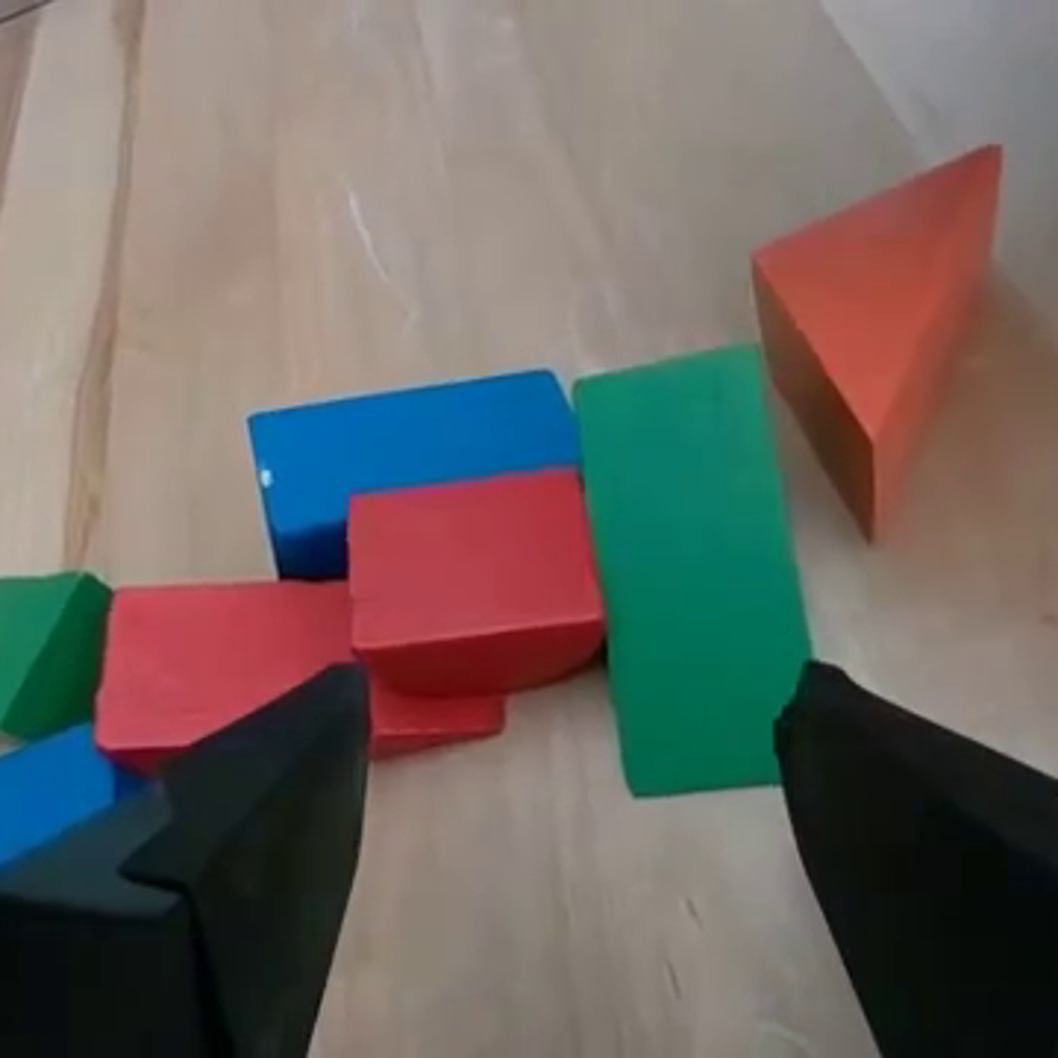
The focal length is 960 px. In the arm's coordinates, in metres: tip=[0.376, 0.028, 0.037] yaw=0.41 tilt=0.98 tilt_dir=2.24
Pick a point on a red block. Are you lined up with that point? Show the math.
Red block: pixel (468, 553)
Where the gripper would land if it went straight down: (665, 801)
Error right in the image ≈ -0.023 m
Error up in the image ≈ 0.034 m
Image right, in the arm's axes = (cos(yaw), sin(yaw)) = (cos(0.41), sin(0.41)) = (0.917, 0.399)
Image up, in the arm's axes = (-sin(yaw), cos(yaw)) = (-0.399, 0.917)
Move = error right · image right + error up · image up = -0.023 · (0.917, 0.399) + 0.034 · (-0.399, 0.917) = (-0.035, 0.022) m
Goal = tip + move = (0.376, 0.028) + (-0.035, 0.022) = (0.341, 0.050) m
Distance to move = √((-0.035)² + 0.022²) = 0.041 m
Lined up (within 0.02 m)? 0.041 ≥ 0.02, so no
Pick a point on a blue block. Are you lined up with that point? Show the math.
Blue block: pixel (474, 427)
Where the gripper would land if it went straight down: (665, 801)
Error right in the image ≈ -0.027 m
Error up in the image ≈ 0.068 m
Image right, in the arm's axes = (cos(yaw), sin(yaw)) = (cos(0.41), sin(0.41)) = (0.917, 0.399)
Image up, in the arm's axes = (-sin(yaw), cos(yaw)) = (-0.399, 0.917)
Move = error right · image right + error up · image up = -0.027 · (0.917, 0.399) + 0.068 · (-0.399, 0.917) = (-0.052, 0.052) m
Goal = tip + move = (0.376, 0.028) + (-0.052, 0.052) = (0.324, 0.080) m
Distance to move = √((-0.052)² + 0.052²) = 0.074 m
Lined up (within 0.02 m)? 0.074 ≥ 0.02, so no
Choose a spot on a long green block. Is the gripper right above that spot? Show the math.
Long green block: pixel (697, 562)
Where the gripper would land if it went straight down: (665, 801)
Error right in the image ≈ 0.011 m
Error up in the image ≈ 0.030 m
Image right, in the arm's axes = (cos(yaw), sin(yaw)) = (cos(0.41), sin(0.41)) = (0.917, 0.399)
Image up, in the arm's axes = (-sin(yaw), cos(yaw)) = (-0.399, 0.917)
Move = error right · image right + error up · image up = 0.011 · (0.917, 0.399) + 0.030 · (-0.399, 0.917) = (-0.002, 0.032) m
Goal = tip + move = (0.376, 0.028) + (-0.002, 0.032) = (0.374, 0.060) m
Distance to move = √((-0.002)² + 0.032²) = 0.032 m
Lined up (within 0.02 m)? 0.032 ≥ 0.02, so no
